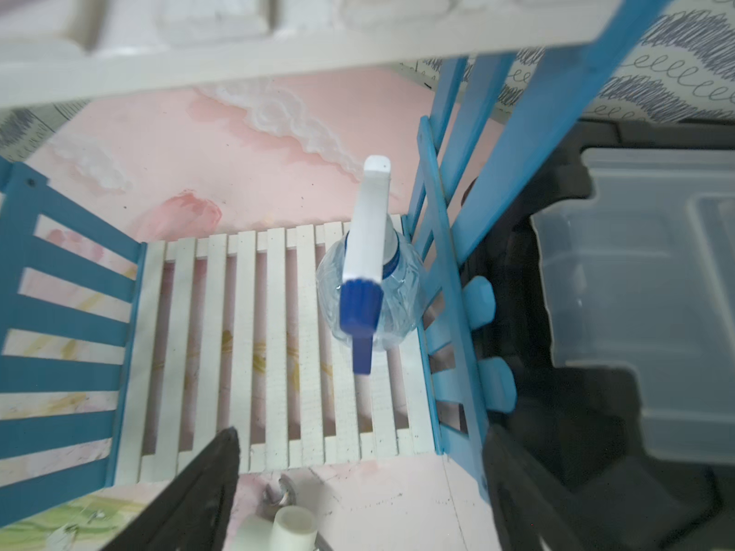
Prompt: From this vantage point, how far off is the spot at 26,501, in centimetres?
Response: 19.6

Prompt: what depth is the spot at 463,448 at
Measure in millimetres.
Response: 198

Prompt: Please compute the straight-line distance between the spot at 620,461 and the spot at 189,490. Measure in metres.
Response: 0.145

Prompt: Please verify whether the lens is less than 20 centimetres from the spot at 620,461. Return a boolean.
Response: True

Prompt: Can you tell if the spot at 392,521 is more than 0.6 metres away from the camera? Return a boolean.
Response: False

